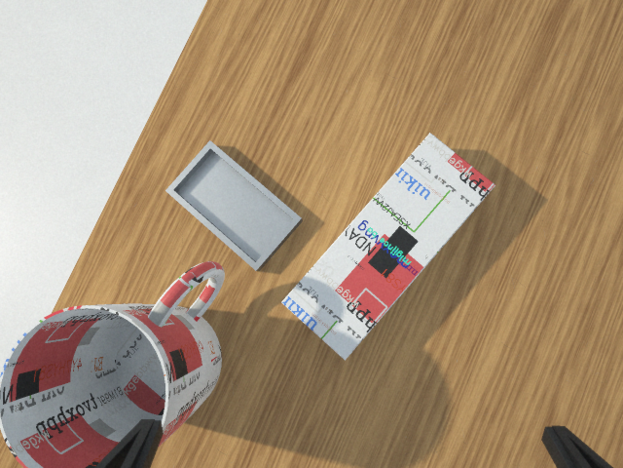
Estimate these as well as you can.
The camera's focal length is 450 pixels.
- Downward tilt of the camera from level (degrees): 82 deg
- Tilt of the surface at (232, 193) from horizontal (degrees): 0 deg
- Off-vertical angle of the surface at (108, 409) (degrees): 3 deg
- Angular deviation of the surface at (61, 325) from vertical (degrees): 1 deg
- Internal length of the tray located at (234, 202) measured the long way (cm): 8.3 cm
